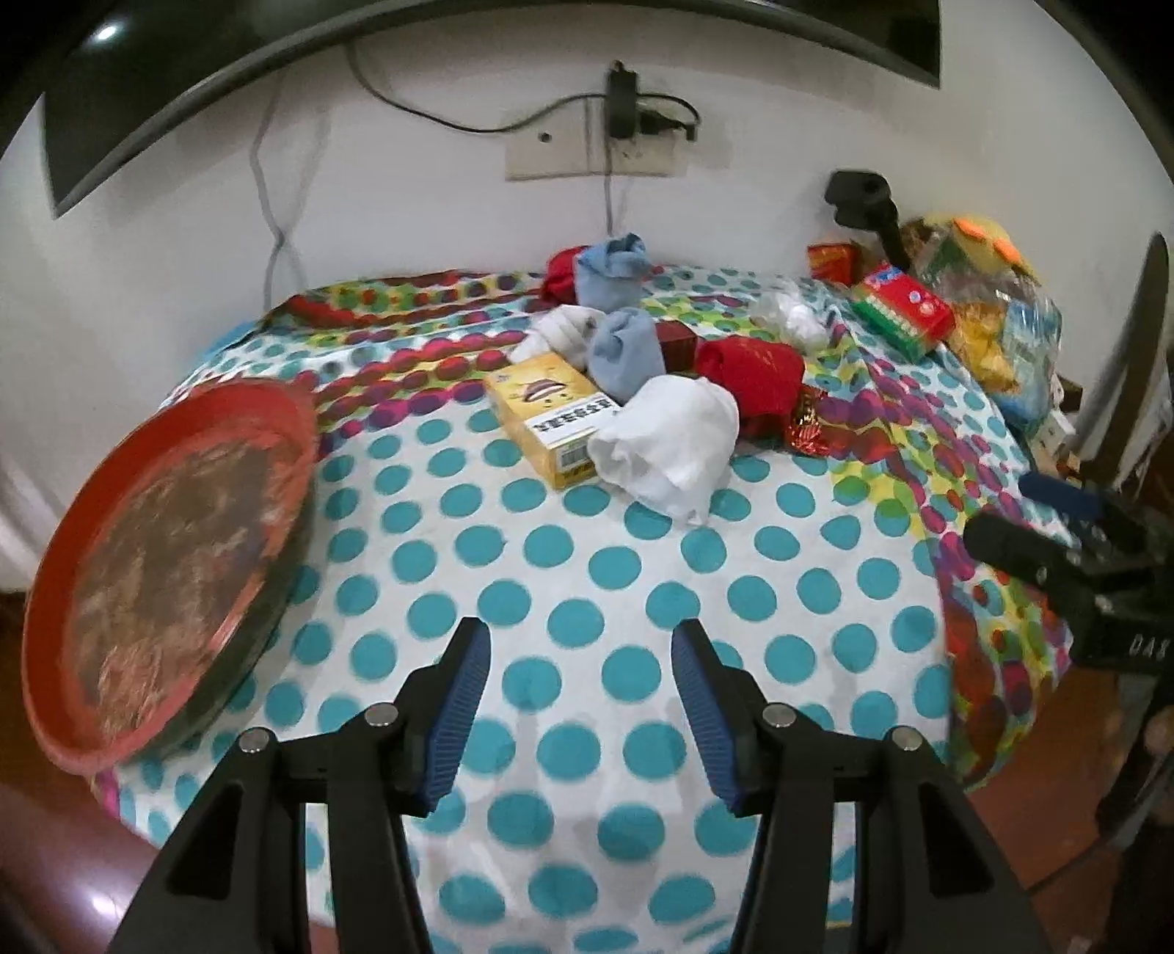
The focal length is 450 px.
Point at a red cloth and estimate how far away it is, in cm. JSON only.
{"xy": [560, 269], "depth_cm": 35.0}
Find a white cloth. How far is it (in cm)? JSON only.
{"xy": [666, 448], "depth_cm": 20.1}
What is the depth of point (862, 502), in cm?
22.3
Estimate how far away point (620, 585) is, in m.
0.203
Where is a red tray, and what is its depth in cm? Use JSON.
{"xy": [226, 468], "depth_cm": 26.7}
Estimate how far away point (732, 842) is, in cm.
12.6
